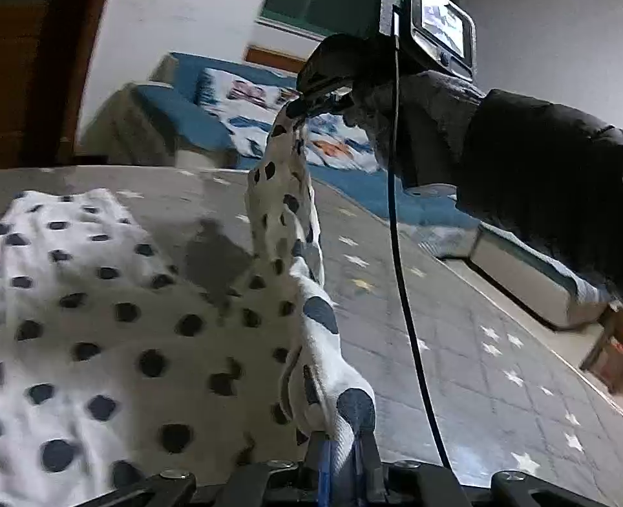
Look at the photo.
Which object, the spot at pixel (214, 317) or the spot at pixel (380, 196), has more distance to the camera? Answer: the spot at pixel (380, 196)
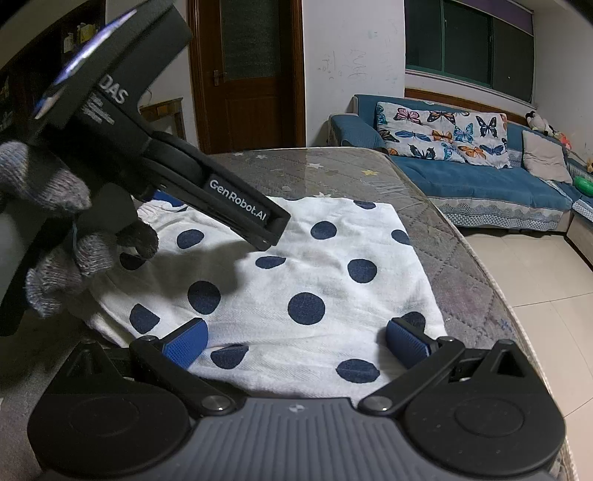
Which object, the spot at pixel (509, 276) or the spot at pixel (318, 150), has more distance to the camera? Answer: the spot at pixel (509, 276)
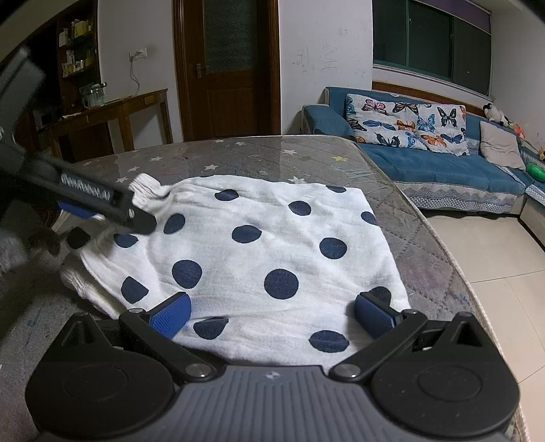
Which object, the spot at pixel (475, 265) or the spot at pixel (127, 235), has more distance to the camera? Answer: the spot at pixel (475, 265)
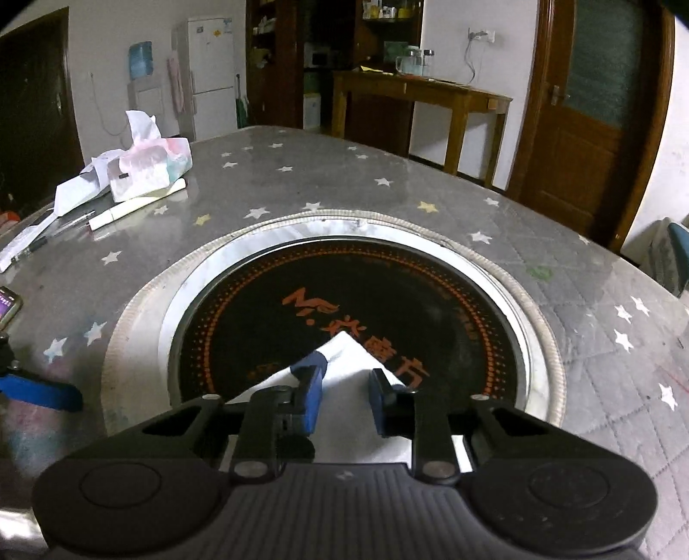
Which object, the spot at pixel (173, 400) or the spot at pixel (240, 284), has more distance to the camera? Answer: the spot at pixel (240, 284)
